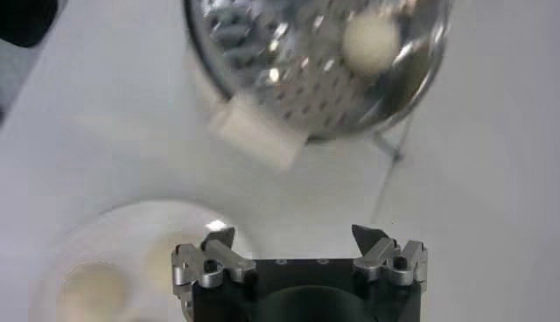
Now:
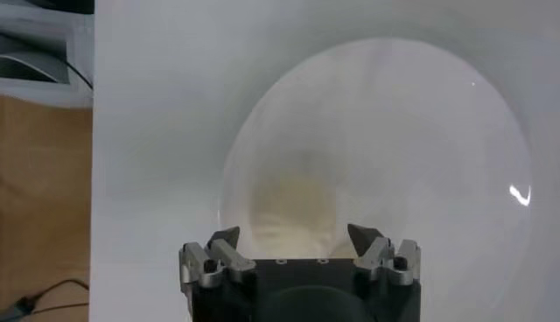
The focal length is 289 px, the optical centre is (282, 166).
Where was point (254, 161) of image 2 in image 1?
[76, 254]
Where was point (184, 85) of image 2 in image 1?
[45, 192]
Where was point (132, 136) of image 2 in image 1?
out of view
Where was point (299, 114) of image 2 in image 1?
[119, 231]
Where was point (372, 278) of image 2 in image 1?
on the gripper
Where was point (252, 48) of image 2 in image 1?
[104, 181]
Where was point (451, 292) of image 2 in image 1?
out of view
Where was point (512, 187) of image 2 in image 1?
hidden
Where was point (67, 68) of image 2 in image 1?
out of view
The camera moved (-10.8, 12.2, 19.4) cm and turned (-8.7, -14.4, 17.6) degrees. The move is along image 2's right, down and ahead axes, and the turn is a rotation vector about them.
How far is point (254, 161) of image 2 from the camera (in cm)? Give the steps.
In image 1: (76, 254)
Lens distortion: small
Corrected for the turn = (76, 254) rotated by (8.7, 14.4, -17.6) degrees = (199, 240)
Parallax in y = 240 - 161 = 79 px
Pixels from centre = 240 - 166 = 74 px
Depth = (focal length * move down - pixels from centre * move ahead) / parallax = (289 * 12.2 - 74 * 19.4) / 79 = (3525.8 - 1435.6) / 79 = 2090.2 / 79 = 26.5 cm
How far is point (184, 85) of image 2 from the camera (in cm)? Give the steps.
In image 1: (45, 192)
Lens distortion: small
Corrected for the turn = (45, 192) rotated by (8.7, 14.4, -17.6) degrees = (158, 197)
Parallax in y = 197 - 85 = 112 px
Pixels from centre = 197 - 166 = 31 px
Depth = (focal length * move down - pixels from centre * move ahead) / parallax = (289 * 12.2 - 31 * 19.4) / 112 = (3525.8 - 601.4) / 112 = 2924.4 / 112 = 26.1 cm
